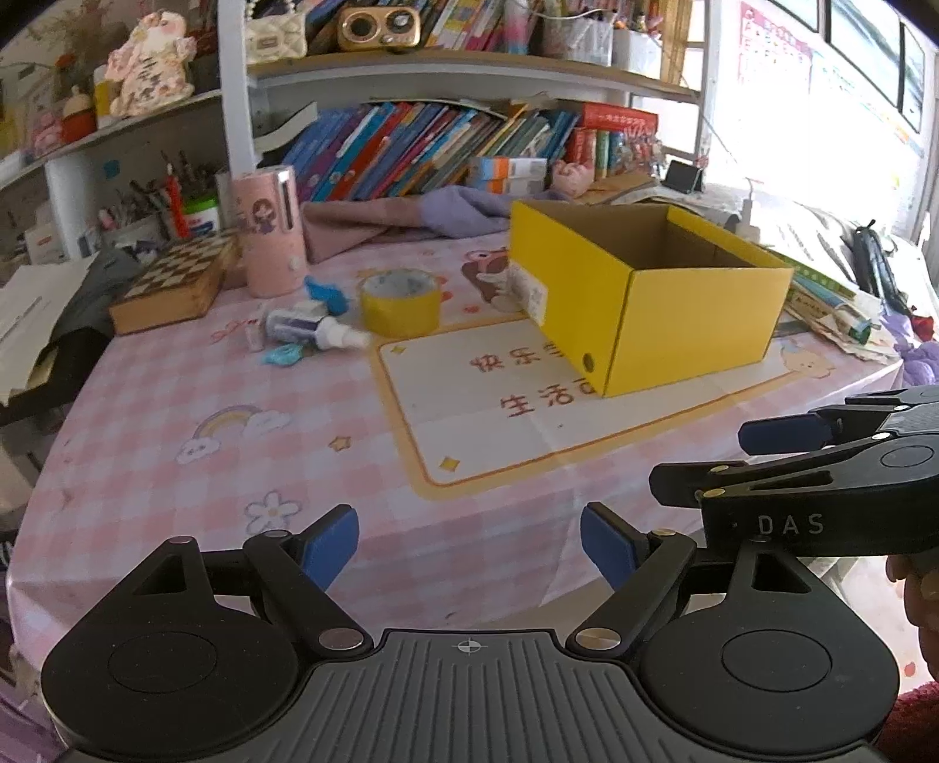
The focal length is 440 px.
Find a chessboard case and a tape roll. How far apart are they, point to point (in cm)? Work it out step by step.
Chessboard case: pixel (181, 284), depth ≈ 45.0 cm
Tape roll: pixel (399, 300), depth ≈ 41.1 cm
Offset in the image plane ≈ 30.2 cm
Depth offset = 45.0 - 41.1 = 3.9 cm
Distance = sqrt(offset in the image plane^2 + depth offset^2) = sqrt(30.2^2 + 3.9^2) = 30.5 cm
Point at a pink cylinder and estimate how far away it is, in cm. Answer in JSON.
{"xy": [265, 194], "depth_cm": 43.2}
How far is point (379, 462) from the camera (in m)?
0.30
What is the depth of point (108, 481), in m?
0.27
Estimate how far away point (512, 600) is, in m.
0.36
